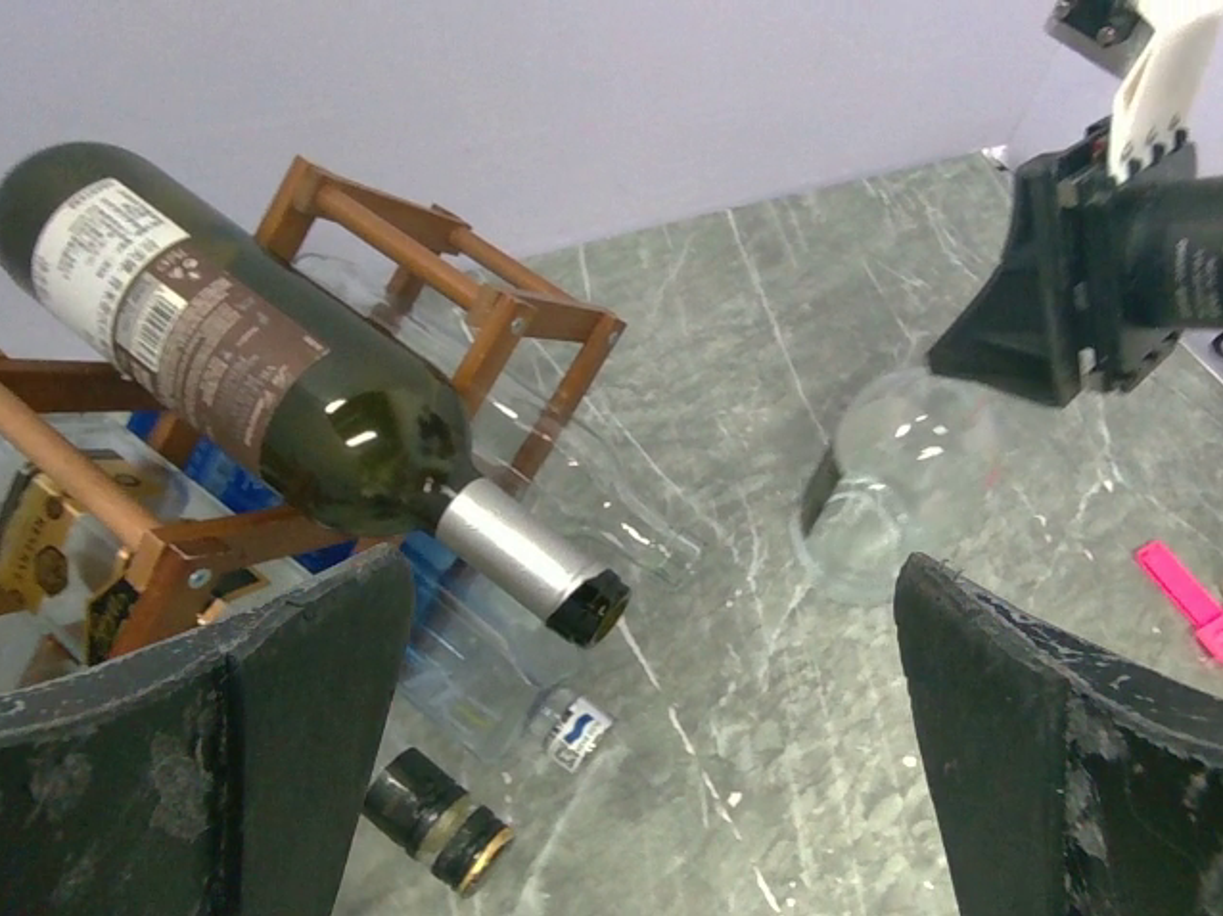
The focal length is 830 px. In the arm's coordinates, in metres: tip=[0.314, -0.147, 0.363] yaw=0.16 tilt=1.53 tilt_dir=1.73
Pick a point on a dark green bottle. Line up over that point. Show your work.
Dark green bottle: pixel (332, 412)
Where the gripper would land: (556, 894)
Error right in the image ≈ -0.099 m
Error up in the image ≈ 0.106 m
Image right, in the arm's axes = (cos(yaw), sin(yaw)) = (cos(0.16), sin(0.16)) = (0.987, 0.159)
Image up, in the arm's axes = (-sin(yaw), cos(yaw)) = (-0.159, 0.987)
Move = error right · image right + error up · image up = -0.099 · (0.987, 0.159) + 0.106 · (-0.159, 0.987) = (-0.115, 0.089) m
Target = tip + move = (0.314, -0.147) + (-0.115, 0.089) = (0.199, -0.058) m
Distance to move = √((-0.115)² + 0.089²) = 0.145 m
Lined up before moving (within 0.02 m)? 0.145 ≥ 0.02, so no
